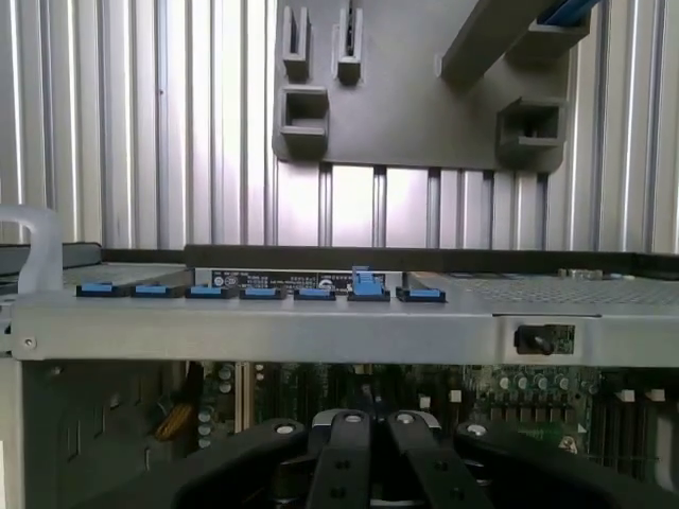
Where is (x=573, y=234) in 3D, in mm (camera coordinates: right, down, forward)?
(169, -17, 302)

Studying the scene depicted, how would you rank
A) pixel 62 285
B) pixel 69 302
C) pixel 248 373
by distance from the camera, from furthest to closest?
pixel 248 373
pixel 62 285
pixel 69 302

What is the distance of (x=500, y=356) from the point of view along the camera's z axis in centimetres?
13.4

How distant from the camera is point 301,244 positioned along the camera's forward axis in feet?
0.984

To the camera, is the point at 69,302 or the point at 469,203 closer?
the point at 69,302

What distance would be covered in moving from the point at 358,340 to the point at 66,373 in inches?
4.54

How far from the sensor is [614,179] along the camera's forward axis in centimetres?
30.0

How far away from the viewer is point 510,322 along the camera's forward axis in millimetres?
134

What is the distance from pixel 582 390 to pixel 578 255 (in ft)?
0.312

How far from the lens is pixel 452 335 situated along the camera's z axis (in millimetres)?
133

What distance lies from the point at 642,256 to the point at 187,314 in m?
0.291

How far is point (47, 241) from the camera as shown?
163 millimetres

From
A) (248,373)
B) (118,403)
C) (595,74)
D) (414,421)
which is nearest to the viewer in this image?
(414,421)

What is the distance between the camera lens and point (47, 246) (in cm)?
16.3

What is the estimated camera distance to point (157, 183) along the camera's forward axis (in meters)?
0.296

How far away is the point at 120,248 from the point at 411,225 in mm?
207

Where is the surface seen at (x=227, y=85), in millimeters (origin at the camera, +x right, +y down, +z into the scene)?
(-79, -122, 293)

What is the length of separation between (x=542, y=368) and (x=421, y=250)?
4.60 inches

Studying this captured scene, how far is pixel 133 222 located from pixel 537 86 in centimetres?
30.0

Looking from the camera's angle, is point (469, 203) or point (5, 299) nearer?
point (5, 299)

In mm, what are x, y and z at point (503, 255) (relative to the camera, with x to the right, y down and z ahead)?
(111, -3, 285)

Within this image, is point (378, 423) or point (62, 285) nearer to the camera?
point (378, 423)

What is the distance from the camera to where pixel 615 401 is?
11.18 inches
